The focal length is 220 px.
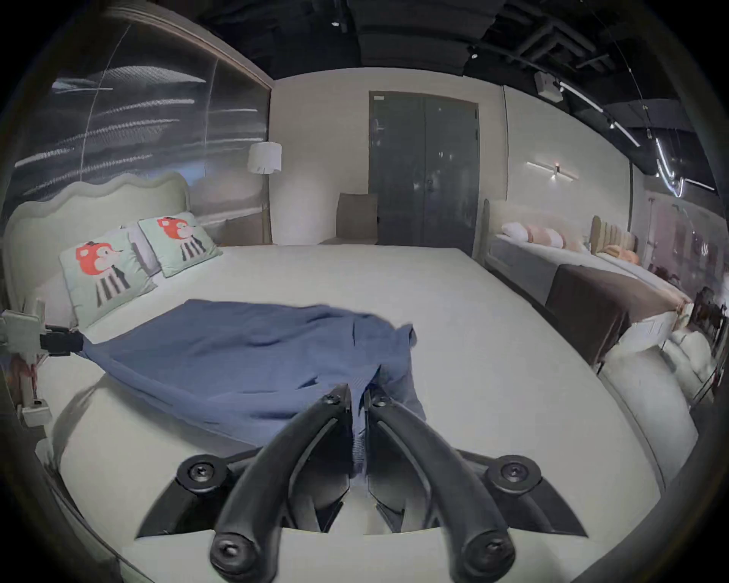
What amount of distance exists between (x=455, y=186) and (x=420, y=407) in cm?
284.2

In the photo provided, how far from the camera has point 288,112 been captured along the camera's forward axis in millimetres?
2123

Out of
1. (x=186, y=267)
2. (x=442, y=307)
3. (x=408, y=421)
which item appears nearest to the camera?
(x=408, y=421)

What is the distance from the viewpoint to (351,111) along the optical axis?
210.3cm

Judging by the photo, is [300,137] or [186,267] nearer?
[186,267]

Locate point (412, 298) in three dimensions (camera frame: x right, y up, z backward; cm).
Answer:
(13.1, -1.6, -58.1)

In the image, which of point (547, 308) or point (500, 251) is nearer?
point (547, 308)

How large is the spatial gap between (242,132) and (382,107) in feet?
5.65

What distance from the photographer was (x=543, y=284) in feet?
4.42

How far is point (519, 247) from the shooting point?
5.762 feet

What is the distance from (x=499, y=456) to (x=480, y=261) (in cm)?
292.8

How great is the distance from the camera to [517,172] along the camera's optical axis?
2161mm

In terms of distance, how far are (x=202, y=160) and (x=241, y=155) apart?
65.4cm

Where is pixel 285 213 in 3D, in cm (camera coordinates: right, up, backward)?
(-105.6, 105.8, -263.7)

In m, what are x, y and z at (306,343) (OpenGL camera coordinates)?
(-0.100, -0.087, -0.355)

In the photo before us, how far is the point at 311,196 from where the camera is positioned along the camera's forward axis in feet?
8.40

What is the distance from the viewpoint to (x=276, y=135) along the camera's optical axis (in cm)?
225.1

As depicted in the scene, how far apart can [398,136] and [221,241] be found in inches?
93.42

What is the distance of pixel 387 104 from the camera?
2.03 m

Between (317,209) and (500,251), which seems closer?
(500,251)

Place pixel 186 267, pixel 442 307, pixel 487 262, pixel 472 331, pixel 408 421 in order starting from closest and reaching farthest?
pixel 408 421
pixel 472 331
pixel 442 307
pixel 186 267
pixel 487 262

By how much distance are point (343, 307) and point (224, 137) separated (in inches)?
92.60

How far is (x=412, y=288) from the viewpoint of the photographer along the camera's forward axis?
2.118ft
